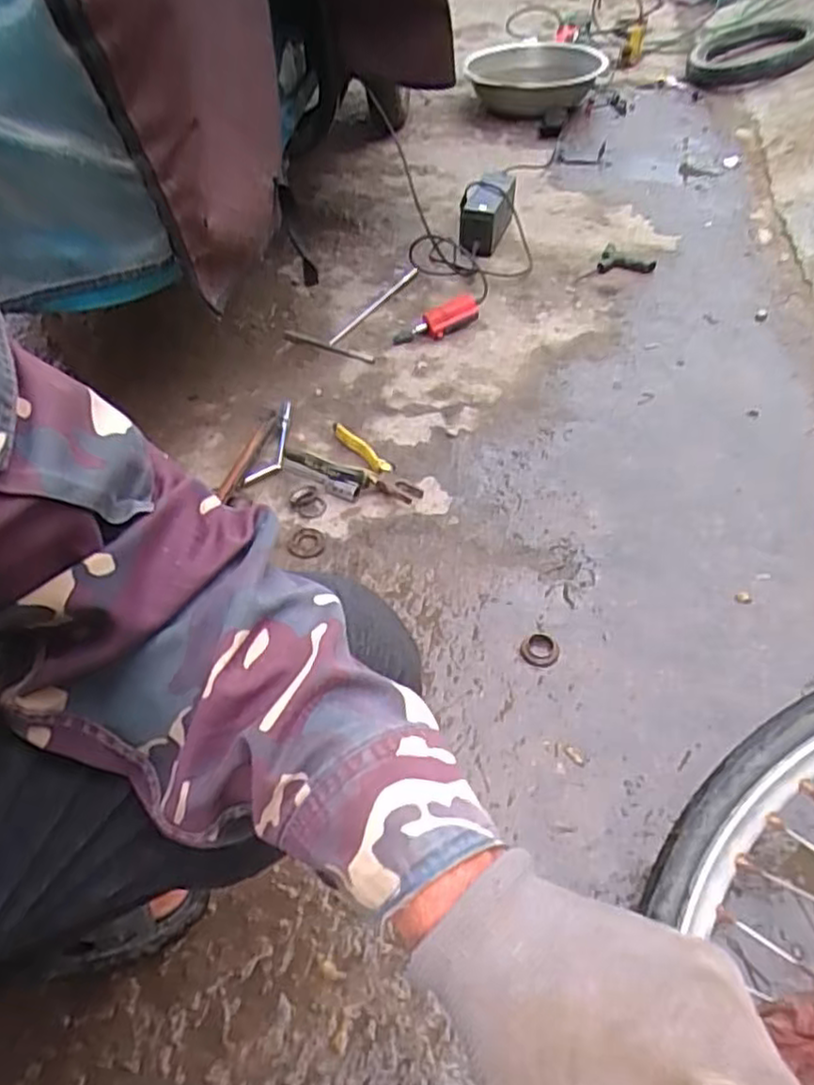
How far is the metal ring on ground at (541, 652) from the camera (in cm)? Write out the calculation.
Endpoints: (519, 650), (559, 650)
True size ≈ 4.5 cm
Size in pixels = 559 - 519 = 40 px
Focal length ≈ 720 px
Depth = focal length × true size / size in pixels = 720 × 4.5 / 40 = 81.0 cm
